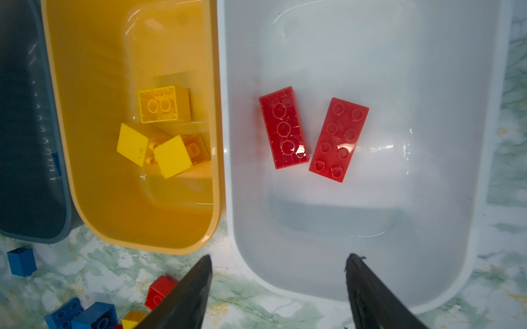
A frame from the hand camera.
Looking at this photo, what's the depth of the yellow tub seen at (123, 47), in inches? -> 8.4in.
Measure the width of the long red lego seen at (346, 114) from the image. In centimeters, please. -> 3.1cm.
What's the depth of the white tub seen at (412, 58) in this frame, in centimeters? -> 15.4cm.
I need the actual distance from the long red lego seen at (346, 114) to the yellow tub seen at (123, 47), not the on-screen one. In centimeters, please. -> 25.9cm.
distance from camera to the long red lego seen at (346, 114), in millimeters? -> 154mm.
